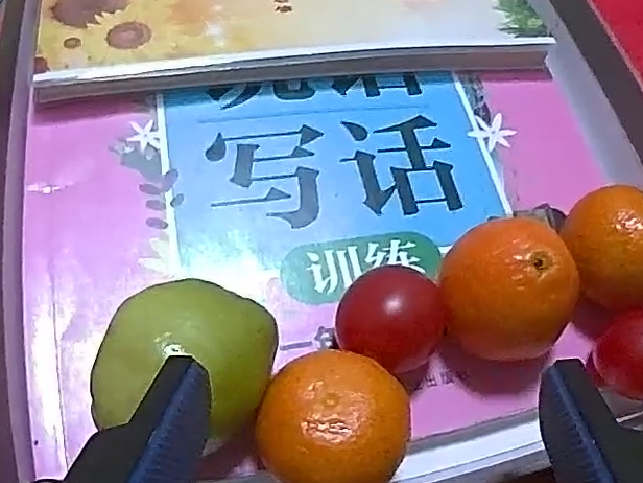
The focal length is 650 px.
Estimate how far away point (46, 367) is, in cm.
15.8
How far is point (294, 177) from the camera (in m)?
0.211
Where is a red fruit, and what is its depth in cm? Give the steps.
Location: (390, 315)
Endpoints: (346, 293), (440, 338)
Size in the image = sqrt((440 - 346)**2 + (338 - 293)**2) = 104 px
Physical size ~ 2.8 cm
Depth = focal length * physical size / size in the image = 650 * 2.8 / 104 = 17.5 cm
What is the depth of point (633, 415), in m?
0.172
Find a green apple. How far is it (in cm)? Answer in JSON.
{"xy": [198, 319], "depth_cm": 14.1}
